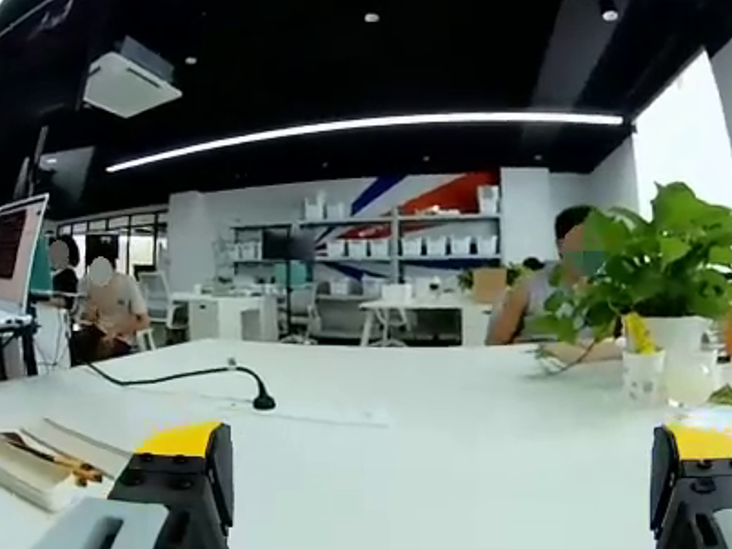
Query: From this vantage point, how far off is point column 643, row 80?
A. 365.7 inches
B. 51.9 inches
C. 99.4 inches
D. 190.7 inches
Result: C
Query: Tell me the distance from the viewpoint to point column 358, row 353.
A. 41.7 inches
B. 9.2 inches
C. 19.5 inches
D. 4.3 inches
Result: A
Query: How far is point column 464, row 506 from me, looking through this camera?
A. 20.9 inches
B. 6.0 inches
C. 3.2 inches
D. 11.2 inches
Result: D
Query: Point column 600, row 28 — depth?
A. 36.6 inches
B. 17.0 inches
C. 78.8 inches
Result: C
Query: How far is point column 578, row 389 located from point column 633, row 475?
A. 42.5 inches
B. 12.5 inches
C. 23.1 inches
D. 6.8 inches
Result: B
Query: What's the distance from my viewpoint to point column 213, row 153?
A. 198.1 inches
B. 139.0 inches
C. 282.4 inches
D. 97.6 inches
Result: A
Query: Identify whichever of point column 578, row 389 and point column 633, row 475 lies farther from the camera.
A. point column 633, row 475
B. point column 578, row 389
Result: B
